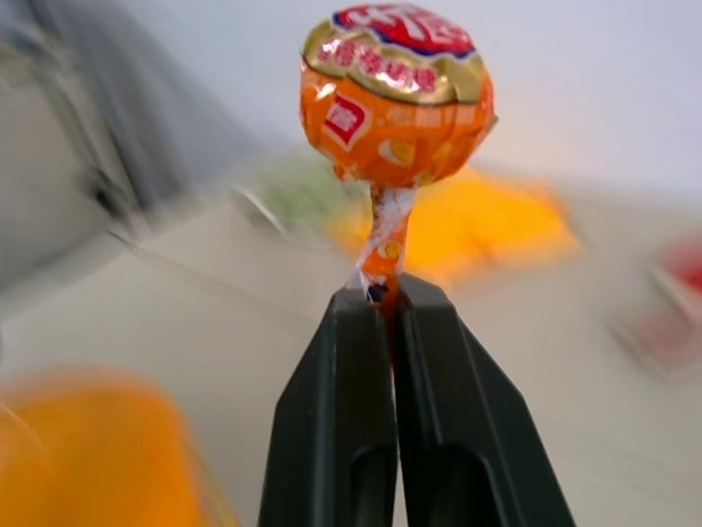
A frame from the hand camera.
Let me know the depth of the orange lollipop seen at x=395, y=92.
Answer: Roughly 7.9 cm.
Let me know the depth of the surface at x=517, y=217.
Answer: Roughly 49.1 cm.
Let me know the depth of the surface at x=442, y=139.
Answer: Roughly 8.2 cm.
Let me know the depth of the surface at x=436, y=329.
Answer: Roughly 7.4 cm.
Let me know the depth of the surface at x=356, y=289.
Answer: Roughly 8.7 cm.
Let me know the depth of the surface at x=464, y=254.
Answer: Roughly 45.8 cm.
